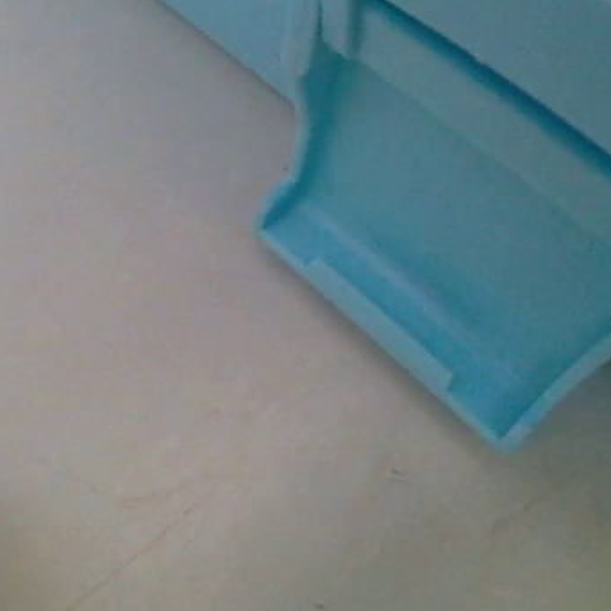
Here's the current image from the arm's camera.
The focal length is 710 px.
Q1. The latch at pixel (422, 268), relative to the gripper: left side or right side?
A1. right

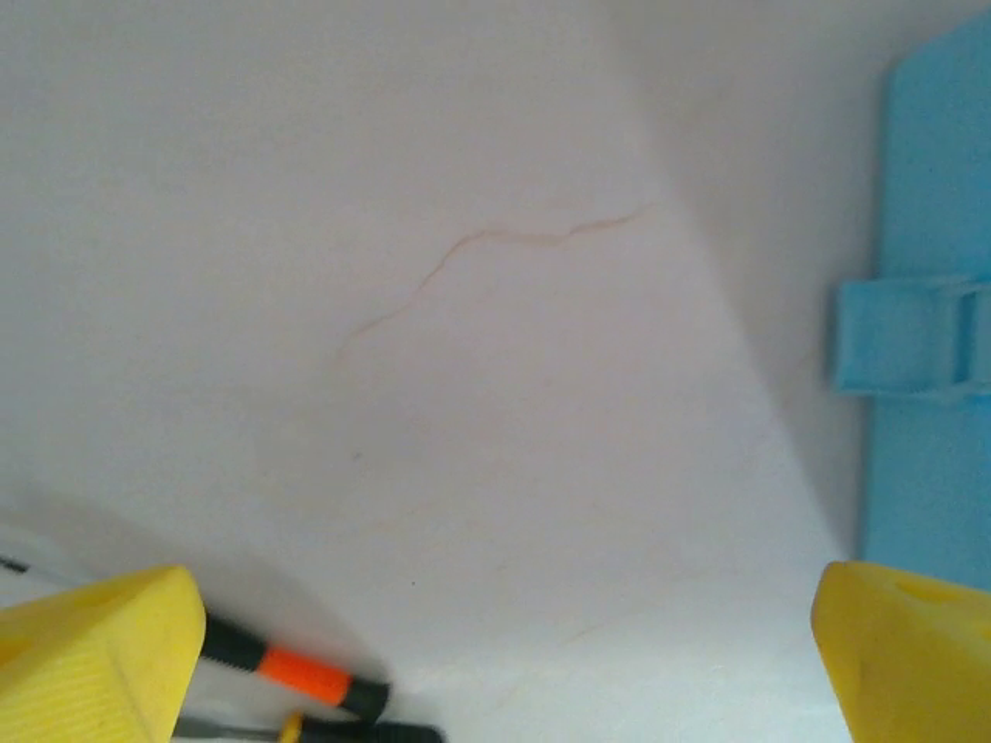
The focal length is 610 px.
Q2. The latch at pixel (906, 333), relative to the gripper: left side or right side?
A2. right

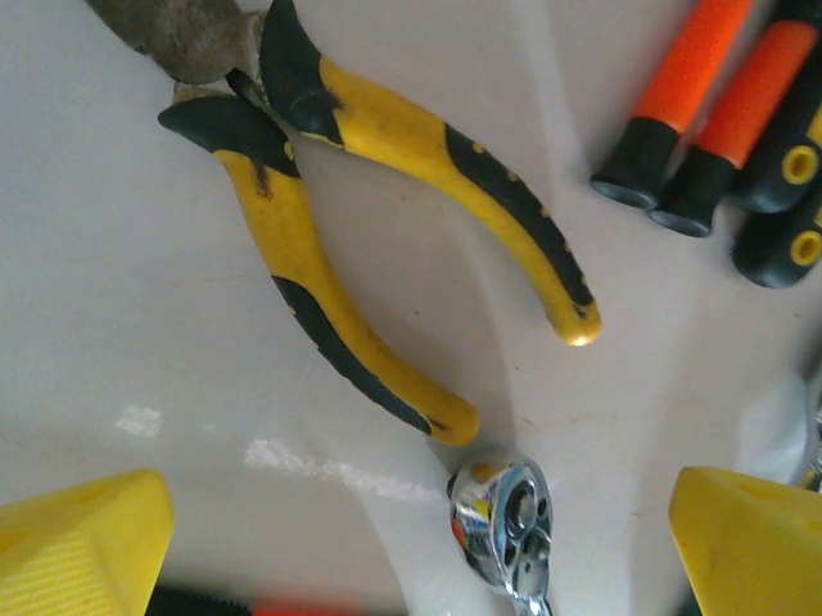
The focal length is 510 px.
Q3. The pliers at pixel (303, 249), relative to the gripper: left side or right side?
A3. left

